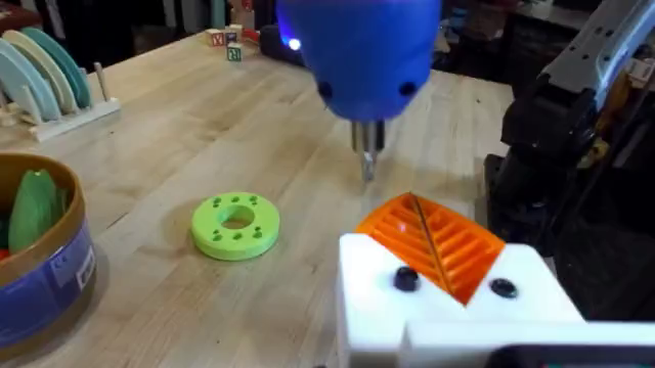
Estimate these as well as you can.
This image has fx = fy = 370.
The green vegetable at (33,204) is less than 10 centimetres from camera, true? Nope.
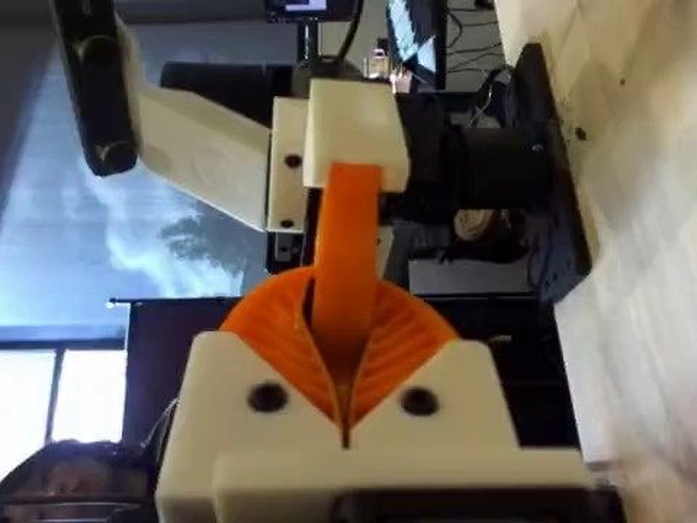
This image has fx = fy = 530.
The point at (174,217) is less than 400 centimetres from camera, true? Yep.
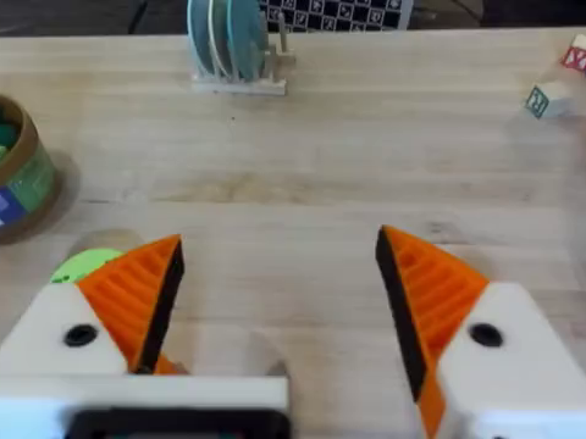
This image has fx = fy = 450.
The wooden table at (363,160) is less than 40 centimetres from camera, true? Nope.
